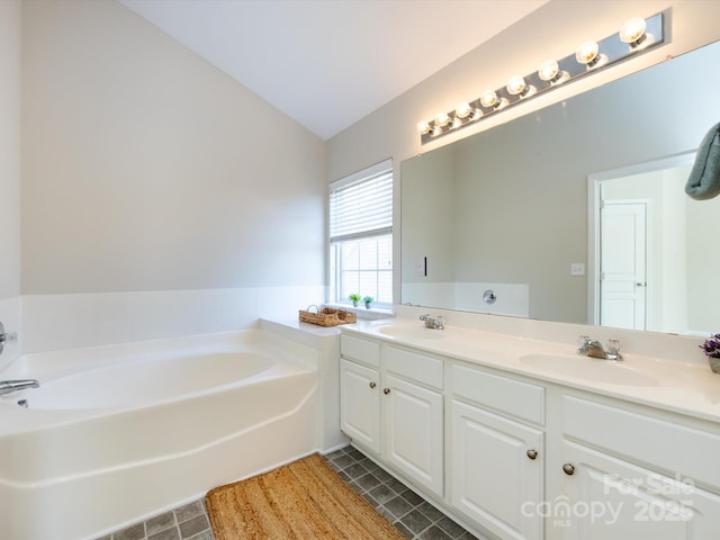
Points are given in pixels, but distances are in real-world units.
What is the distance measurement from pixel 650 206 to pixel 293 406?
205cm

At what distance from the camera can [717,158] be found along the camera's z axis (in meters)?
1.04

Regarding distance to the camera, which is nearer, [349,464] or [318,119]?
[349,464]

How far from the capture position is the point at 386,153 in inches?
98.8

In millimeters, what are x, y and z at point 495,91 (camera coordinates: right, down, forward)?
(749, -985, 1773)

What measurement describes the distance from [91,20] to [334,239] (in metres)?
2.31

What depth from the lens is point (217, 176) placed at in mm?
2646

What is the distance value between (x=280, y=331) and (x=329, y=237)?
3.59ft

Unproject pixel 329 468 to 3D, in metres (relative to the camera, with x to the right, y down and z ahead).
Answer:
(-0.18, 1.16, 1.88)

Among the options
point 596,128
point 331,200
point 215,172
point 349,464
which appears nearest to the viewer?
point 596,128

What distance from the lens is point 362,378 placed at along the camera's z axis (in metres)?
1.91

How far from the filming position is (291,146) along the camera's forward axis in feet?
9.95

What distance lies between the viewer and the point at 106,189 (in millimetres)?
2217

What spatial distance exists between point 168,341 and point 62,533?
4.24 feet

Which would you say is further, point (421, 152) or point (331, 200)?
point (331, 200)

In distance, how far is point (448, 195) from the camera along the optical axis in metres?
2.13

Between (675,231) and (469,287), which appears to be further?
(469,287)

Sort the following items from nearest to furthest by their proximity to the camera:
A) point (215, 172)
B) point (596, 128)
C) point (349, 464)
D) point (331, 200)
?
point (596, 128), point (349, 464), point (215, 172), point (331, 200)

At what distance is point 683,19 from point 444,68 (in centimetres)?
114

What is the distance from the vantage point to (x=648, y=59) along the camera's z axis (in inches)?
50.6

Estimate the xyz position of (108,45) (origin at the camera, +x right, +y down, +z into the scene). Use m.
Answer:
(-1.74, -1.55, 2.22)

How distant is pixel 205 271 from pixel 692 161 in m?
2.90

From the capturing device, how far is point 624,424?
0.92 m
